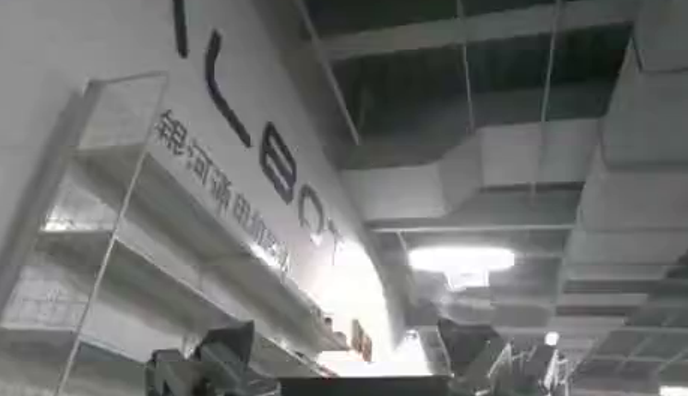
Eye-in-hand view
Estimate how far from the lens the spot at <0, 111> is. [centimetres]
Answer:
Depth: 168.8 centimetres.
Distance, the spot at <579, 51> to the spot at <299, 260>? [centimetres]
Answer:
Approximately 332.2 centimetres.
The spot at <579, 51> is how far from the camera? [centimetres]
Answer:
It's 484.8 centimetres away.
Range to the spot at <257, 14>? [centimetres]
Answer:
Roughly 381.2 centimetres.
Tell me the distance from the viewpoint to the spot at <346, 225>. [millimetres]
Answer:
Looks like 5883 millimetres.
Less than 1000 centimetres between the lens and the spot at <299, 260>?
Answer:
Yes
